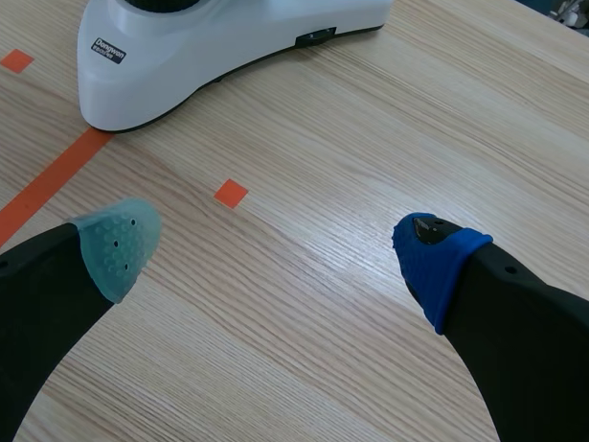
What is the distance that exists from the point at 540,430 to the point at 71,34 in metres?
0.41

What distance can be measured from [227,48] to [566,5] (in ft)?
5.21

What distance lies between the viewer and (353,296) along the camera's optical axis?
275 millimetres

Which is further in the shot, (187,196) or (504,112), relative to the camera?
(504,112)

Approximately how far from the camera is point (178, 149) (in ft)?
0.99

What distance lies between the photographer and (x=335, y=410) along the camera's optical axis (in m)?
0.24

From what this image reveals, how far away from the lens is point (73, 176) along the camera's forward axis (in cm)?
28.2

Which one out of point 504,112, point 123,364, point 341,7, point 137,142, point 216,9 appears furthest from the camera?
point 504,112

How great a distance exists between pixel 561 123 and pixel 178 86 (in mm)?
365

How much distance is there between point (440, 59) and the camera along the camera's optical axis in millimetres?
375

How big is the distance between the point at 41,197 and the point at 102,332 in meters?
0.11

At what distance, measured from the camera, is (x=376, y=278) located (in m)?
0.28

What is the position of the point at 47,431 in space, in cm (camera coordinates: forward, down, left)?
(22.2, 12.4, 14.5)

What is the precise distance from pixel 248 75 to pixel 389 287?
0.726 feet

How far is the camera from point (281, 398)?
0.800 ft

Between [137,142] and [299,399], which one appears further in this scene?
[137,142]

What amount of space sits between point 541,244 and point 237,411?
27.5 centimetres

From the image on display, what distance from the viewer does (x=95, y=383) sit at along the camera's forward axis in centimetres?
23.4

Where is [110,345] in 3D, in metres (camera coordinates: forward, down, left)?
(0.243, 0.080, 0.118)

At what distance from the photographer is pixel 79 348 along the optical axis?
0.24m

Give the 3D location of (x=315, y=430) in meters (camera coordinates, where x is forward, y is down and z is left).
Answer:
(0.239, 0.134, -0.014)

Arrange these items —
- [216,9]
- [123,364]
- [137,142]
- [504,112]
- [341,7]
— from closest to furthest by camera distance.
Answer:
[123,364]
[216,9]
[137,142]
[341,7]
[504,112]
